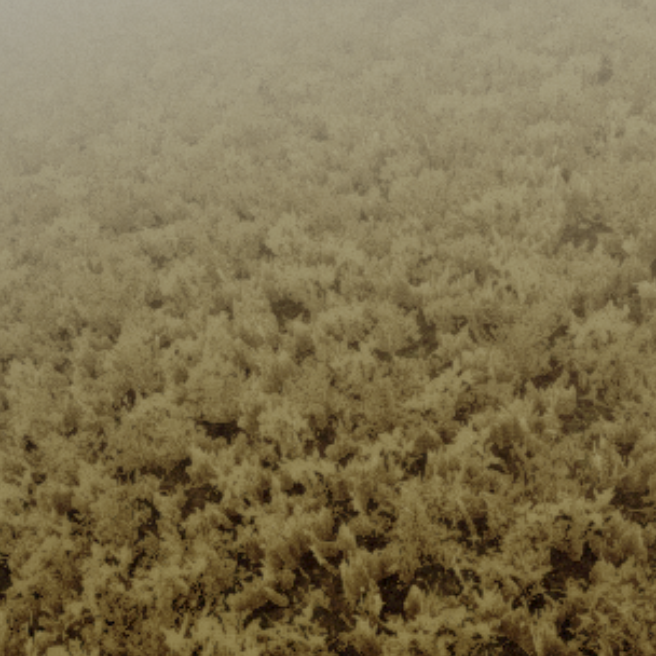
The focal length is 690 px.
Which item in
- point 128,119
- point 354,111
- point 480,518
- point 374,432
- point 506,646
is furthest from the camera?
point 128,119

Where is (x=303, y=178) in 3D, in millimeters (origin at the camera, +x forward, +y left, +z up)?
(9726, 406, 2077)

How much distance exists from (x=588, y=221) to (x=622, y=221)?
502mm

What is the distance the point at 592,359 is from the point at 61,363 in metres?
5.50

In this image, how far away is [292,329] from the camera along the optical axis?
280 inches

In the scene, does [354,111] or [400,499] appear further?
[354,111]

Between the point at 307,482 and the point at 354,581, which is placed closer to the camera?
the point at 354,581

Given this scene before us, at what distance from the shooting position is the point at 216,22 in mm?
15896

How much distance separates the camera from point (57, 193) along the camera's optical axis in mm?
10671

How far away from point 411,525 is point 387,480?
0.72 meters

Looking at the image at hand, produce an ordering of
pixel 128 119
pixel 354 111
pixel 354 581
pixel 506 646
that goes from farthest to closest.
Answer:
pixel 128 119, pixel 354 111, pixel 354 581, pixel 506 646

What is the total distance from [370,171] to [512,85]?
2592mm

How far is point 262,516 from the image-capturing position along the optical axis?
5387mm

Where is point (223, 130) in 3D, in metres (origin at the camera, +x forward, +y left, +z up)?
(10.60, 1.67, 3.04)

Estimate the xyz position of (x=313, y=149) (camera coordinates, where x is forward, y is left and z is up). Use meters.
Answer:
(9.55, 0.25, 2.41)

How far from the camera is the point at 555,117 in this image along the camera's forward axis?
928 centimetres

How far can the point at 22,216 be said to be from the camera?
34.4 ft

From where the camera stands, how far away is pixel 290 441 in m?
5.58

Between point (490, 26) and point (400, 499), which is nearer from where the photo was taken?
point (400, 499)

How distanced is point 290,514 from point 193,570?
0.97 meters

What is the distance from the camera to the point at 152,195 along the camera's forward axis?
9687 millimetres

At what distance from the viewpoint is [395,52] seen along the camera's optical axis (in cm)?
1120

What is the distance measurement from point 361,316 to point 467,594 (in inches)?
124
